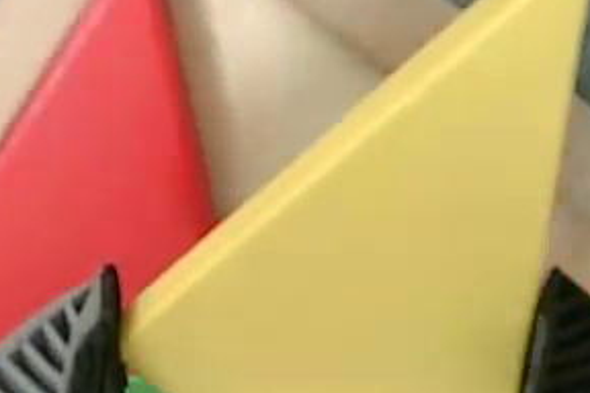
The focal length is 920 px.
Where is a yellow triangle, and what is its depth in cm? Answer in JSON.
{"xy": [336, 332], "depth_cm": 10.8}
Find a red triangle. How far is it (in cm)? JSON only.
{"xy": [95, 177], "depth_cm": 12.9}
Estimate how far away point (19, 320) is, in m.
0.145
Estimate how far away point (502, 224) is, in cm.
10.1
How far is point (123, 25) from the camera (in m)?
0.117
